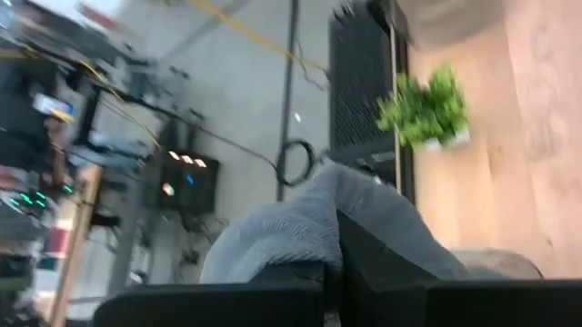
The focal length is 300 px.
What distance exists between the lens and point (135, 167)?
2.47 metres

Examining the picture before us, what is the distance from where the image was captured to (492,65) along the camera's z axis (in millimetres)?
470

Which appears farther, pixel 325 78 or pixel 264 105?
pixel 264 105

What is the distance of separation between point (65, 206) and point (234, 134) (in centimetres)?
141.8

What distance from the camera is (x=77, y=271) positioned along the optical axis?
1928 mm

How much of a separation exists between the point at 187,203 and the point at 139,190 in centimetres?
38.6

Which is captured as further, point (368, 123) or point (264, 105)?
point (264, 105)

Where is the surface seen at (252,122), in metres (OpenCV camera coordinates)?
(-0.334, -0.361, 2.400)

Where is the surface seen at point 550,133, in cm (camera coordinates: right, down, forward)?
(35.4, -4.6, 40.0)

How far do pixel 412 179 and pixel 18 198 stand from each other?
282.5 cm

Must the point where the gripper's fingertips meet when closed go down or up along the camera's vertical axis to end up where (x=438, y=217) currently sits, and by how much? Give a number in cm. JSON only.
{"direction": "down", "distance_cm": 6.3}

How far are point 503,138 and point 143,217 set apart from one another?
251.3cm

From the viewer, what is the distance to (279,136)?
83.49 inches

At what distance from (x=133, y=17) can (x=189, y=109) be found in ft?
10.88

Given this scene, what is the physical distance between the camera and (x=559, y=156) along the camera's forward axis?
1.274 feet

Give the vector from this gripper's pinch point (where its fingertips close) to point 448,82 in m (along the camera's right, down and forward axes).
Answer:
(0.186, -0.126, 0.260)

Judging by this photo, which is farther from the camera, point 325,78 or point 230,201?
point 230,201

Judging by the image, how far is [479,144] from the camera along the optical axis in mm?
456

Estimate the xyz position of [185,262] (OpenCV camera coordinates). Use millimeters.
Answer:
(-925, 824, 2524)

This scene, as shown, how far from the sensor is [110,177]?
2.23m

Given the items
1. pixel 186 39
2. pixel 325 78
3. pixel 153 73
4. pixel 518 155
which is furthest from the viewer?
pixel 186 39

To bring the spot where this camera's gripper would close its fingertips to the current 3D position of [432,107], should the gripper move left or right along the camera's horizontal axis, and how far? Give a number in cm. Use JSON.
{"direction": "right", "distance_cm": 17.2}

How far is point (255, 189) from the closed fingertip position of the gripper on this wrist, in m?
2.08

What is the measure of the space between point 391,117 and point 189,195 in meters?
2.18

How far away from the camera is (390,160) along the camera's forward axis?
961mm

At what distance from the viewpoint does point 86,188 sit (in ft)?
6.81

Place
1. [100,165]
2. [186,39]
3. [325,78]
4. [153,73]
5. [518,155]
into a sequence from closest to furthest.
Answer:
[518,155] < [325,78] < [100,165] < [153,73] < [186,39]
